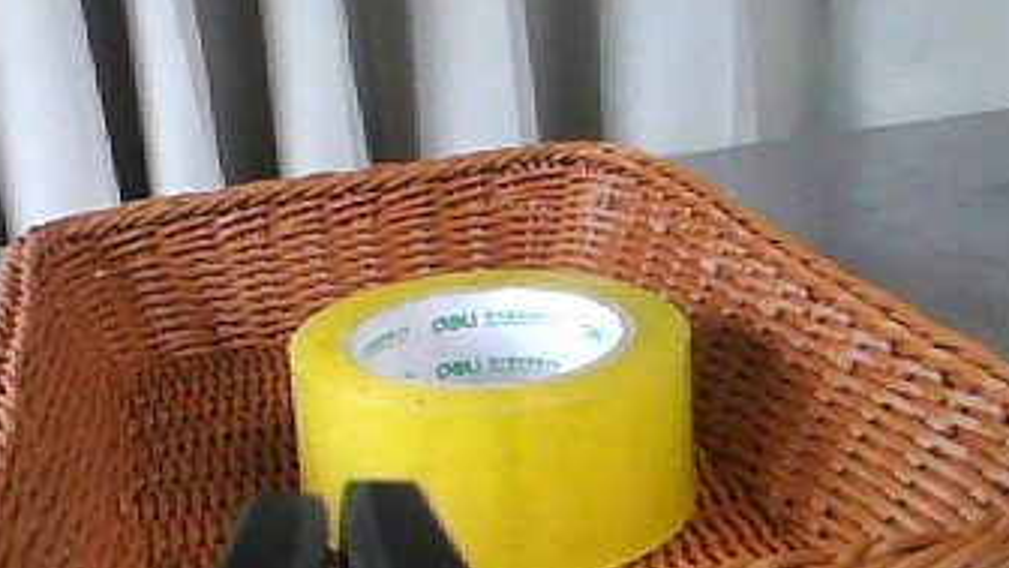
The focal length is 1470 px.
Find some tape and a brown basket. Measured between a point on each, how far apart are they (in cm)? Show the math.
Tape: at (527, 392), depth: about 36.4 cm
Brown basket: at (908, 497), depth: about 34.7 cm
Gap across the image: about 9.0 cm
Depth gap = 36.4 - 34.7 = 1.7 cm
Total distance = sqrt(gap across the image^2 + depth gap^2) = sqrt(9.0^2 + 1.7^2) = 9.2 cm
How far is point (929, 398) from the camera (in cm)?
35.2
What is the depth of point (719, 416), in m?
0.437
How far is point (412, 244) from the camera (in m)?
0.569
